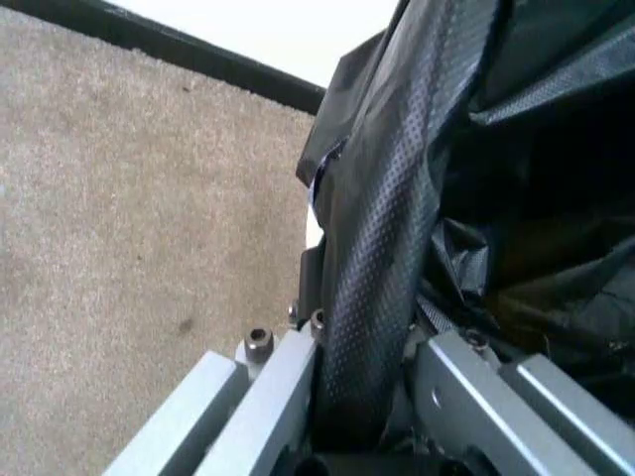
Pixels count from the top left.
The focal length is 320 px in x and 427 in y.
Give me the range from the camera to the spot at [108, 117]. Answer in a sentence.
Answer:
I'd say 44.4 cm.
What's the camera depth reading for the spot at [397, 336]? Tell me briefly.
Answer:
Maybe 7.8 cm.
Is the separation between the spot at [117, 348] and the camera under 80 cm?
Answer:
yes
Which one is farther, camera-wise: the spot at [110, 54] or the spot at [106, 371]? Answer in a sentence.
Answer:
It's the spot at [110, 54].
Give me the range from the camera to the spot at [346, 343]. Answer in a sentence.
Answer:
It's about 7.9 cm away.
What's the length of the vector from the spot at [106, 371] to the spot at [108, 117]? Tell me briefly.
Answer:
About 26.0 cm apart.
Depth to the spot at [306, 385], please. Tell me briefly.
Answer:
Roughly 8.1 cm.
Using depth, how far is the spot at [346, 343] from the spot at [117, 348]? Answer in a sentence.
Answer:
That's roughly 40.0 cm.
